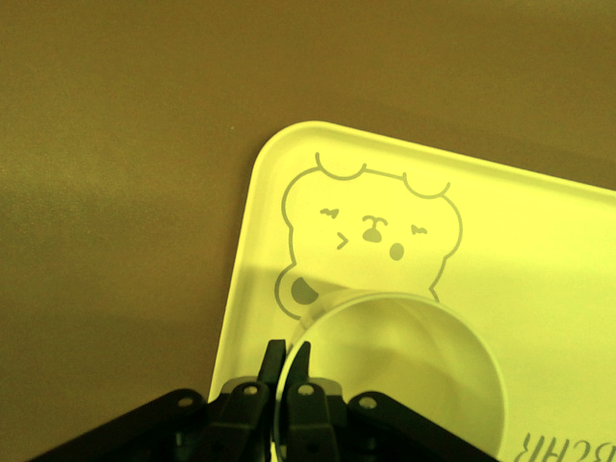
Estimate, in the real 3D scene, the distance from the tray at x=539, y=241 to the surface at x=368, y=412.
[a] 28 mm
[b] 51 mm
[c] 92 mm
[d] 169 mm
d
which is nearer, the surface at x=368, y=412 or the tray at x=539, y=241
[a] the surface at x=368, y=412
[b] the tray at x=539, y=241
a
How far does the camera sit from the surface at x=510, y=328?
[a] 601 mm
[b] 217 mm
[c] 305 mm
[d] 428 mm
b
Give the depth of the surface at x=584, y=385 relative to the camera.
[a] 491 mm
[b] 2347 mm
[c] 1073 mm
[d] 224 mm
d
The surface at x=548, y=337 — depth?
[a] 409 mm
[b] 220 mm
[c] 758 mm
b
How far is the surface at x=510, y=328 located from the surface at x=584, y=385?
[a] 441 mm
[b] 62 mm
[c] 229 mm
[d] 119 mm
b
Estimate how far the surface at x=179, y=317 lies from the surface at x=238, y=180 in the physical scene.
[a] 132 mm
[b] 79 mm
b
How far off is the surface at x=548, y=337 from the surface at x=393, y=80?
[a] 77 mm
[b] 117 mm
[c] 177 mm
c
